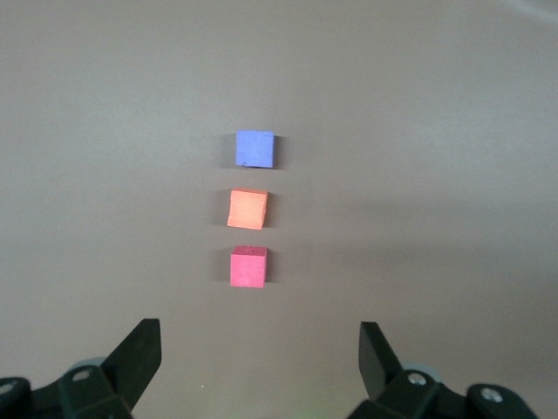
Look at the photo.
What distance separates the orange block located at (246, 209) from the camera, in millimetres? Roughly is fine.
Depth: 583 mm.
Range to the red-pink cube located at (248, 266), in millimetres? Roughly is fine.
The depth is 600 mm.
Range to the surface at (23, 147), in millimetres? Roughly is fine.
Estimated at 628 mm.
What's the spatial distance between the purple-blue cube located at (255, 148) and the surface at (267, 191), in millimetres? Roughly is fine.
It's about 97 mm.
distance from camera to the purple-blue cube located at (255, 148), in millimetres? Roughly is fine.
The camera is 569 mm from the purple-blue cube located at (255, 148).
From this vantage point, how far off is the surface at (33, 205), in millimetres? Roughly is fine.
I'd say 644 mm.
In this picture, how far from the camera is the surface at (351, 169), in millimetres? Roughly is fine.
I'd say 629 mm.
